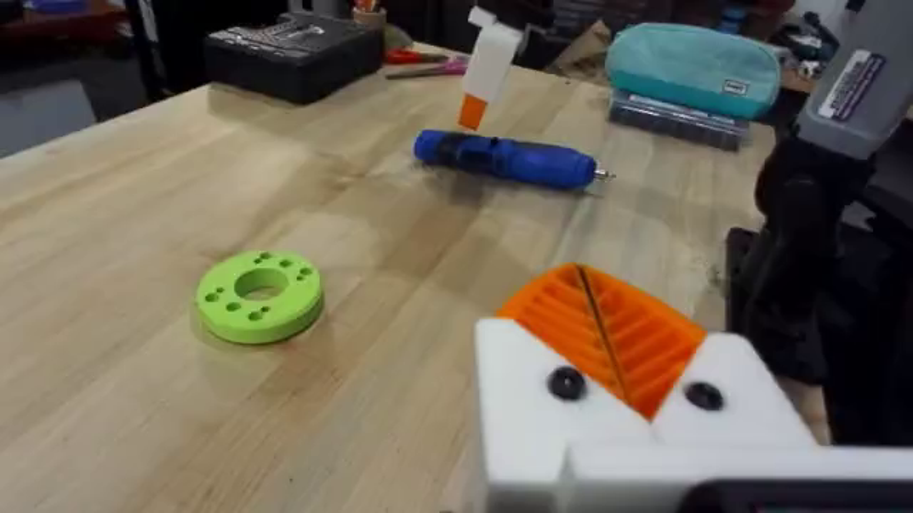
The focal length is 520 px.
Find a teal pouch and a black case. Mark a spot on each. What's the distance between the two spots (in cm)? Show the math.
Teal pouch: at (691, 64), depth ≈ 72.8 cm
Black case: at (293, 57), depth ≈ 67.7 cm
Gap in the image plane ≈ 54.2 cm
Depth gap = 72.8 − 67.7 = 5.1 cm
Total distance = √(gap in the image plane² + depth gap²) = √(54.2² + 5.1²) = 54.4 cm
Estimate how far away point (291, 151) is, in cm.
59.7
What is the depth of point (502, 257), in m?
0.480
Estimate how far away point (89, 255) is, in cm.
42.1
